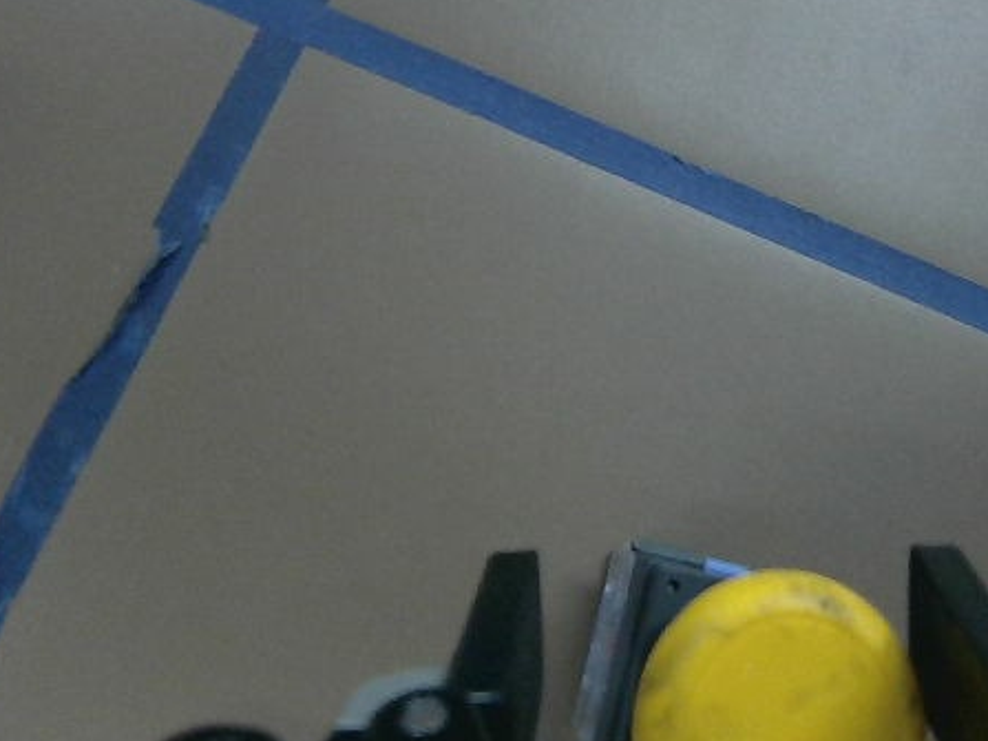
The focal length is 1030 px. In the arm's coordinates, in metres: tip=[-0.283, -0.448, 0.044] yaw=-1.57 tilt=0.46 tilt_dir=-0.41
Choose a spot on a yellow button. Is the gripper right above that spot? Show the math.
Yellow button: pixel (785, 664)
Where the gripper would land: (721, 602)
Error right in the image: about -0.001 m
Error up in the image: about -0.006 m
Image right, in the arm's axes = (cos(yaw), sin(yaw)) = (cos(-1.57), sin(-1.57)) = (0.001, -1.000)
Image up, in the arm's axes = (-sin(yaw), cos(yaw)) = (1.000, 0.001)
Move = error right * image right + error up * image up = -0.001 * (0.001, -1.000) + (-0.006) * (1.000, 0.001) = (-0.006, 0.001) m
Target = tip + move = (-0.283, -0.448) + (-0.006, 0.001) = (-0.289, -0.447) m
Length of the move = sqrt((-0.006)^2 + 0.001^2) = 0.006 m
Lined up (within 0.02 m)? 0.006 < 0.02, so yes
